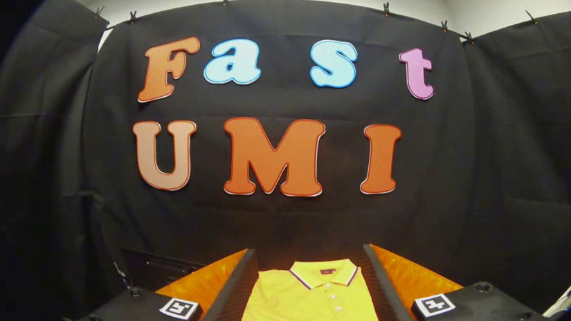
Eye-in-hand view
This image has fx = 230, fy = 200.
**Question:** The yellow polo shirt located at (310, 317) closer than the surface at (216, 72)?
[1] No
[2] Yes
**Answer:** [2] Yes

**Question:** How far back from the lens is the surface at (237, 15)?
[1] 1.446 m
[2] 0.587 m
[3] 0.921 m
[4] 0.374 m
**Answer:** [3] 0.921 m

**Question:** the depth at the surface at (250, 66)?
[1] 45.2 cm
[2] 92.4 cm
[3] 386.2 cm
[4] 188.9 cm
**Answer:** [2] 92.4 cm

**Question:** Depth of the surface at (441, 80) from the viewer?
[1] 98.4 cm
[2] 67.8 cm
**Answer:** [1] 98.4 cm

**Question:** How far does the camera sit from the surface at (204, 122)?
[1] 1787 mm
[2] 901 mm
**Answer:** [2] 901 mm

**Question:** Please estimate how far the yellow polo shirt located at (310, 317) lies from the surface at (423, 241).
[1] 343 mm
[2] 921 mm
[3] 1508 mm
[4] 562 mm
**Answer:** [2] 921 mm

